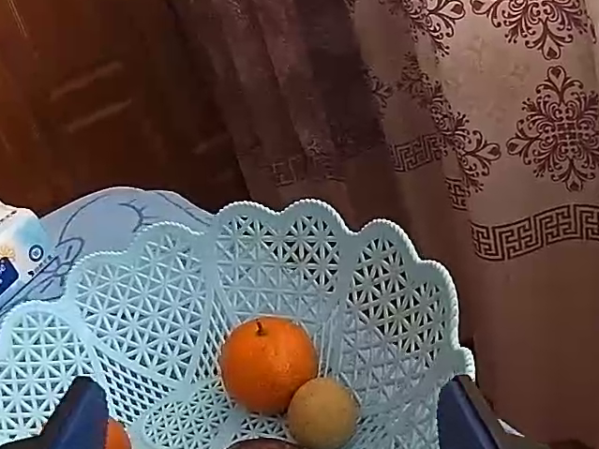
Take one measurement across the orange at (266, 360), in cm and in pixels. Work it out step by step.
True size ≈ 4.0 cm
Edge pixels: (233, 399), (298, 324)
Apparent size = √((298 − 233)² + (399 − 324)²) = 99 px
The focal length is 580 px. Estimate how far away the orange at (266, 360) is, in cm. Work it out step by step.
Distance = focal length × true size ÷ apparent size = 580 × 4.0 ÷ 99 = 23.4 cm
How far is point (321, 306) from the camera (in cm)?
25.1
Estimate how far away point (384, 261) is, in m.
0.224
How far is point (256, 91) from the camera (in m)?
0.951
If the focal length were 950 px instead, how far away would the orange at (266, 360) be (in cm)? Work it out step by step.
Distance = focal length × true size ÷ apparent size = 950 × 4.0 ÷ 99 = 38.4 cm
